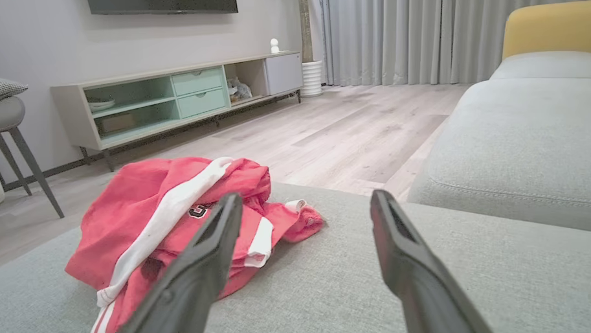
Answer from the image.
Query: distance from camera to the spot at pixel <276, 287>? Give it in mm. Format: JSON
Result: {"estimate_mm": 288}
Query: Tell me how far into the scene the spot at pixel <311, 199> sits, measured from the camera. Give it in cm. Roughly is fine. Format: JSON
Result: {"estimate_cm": 46}
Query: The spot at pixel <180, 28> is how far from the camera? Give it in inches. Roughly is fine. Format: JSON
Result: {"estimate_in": 97}
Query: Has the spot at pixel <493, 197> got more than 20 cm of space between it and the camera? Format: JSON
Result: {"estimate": true}
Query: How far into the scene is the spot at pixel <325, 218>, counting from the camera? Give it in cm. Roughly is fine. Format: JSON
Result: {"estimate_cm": 40}
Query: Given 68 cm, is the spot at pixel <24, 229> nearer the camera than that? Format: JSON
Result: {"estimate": false}
